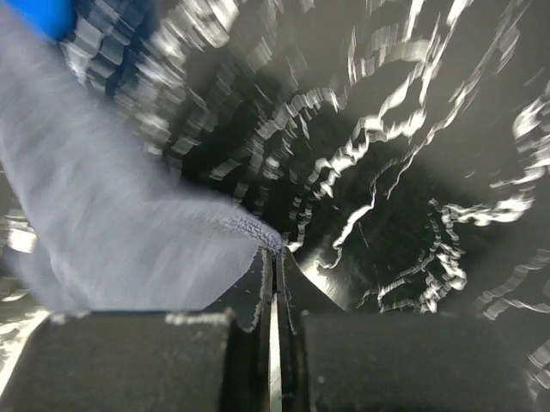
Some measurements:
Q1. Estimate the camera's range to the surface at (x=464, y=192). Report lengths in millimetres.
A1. roughly 285 mm

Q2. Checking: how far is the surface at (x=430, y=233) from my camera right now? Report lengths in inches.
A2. roughly 11.4 in

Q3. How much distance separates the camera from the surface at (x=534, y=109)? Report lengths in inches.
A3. roughly 10.9 in

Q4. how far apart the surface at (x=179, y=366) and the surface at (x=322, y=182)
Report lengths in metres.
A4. roughly 0.285 m

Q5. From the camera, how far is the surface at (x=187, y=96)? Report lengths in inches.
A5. roughly 13.6 in

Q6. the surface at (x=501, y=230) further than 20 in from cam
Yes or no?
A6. no

